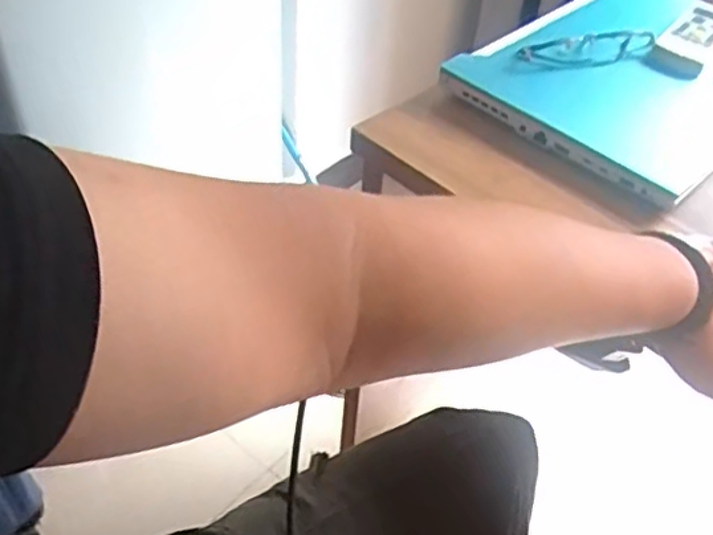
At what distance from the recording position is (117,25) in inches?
49.52

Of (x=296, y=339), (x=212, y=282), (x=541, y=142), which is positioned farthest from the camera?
(x=541, y=142)

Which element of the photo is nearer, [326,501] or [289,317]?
[289,317]

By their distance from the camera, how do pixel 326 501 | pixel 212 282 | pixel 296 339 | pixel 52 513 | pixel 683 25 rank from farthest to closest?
pixel 52 513 → pixel 683 25 → pixel 326 501 → pixel 296 339 → pixel 212 282

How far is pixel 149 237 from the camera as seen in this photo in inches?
9.37

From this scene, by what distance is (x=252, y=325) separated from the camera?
26.3 cm

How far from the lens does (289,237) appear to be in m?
0.268

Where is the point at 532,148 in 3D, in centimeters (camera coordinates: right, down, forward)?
(15.5, -10.5, 66.7)

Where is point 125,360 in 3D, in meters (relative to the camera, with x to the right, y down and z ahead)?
(-0.072, 0.029, 0.239)

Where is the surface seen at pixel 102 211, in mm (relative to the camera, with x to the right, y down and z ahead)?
(-75, -17, 229)

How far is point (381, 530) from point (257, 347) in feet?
1.217

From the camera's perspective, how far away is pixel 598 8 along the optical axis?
2.694ft

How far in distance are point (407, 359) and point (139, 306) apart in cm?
13.6

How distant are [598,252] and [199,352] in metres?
0.224

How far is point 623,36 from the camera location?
0.761m

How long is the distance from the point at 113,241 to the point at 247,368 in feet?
0.231

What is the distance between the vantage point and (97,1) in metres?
1.128

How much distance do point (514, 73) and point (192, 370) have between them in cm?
55.2

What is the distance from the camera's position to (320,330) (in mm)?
280

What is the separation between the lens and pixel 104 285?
0.220m

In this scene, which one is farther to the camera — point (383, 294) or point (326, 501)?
point (326, 501)

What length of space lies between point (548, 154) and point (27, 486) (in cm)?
87.0
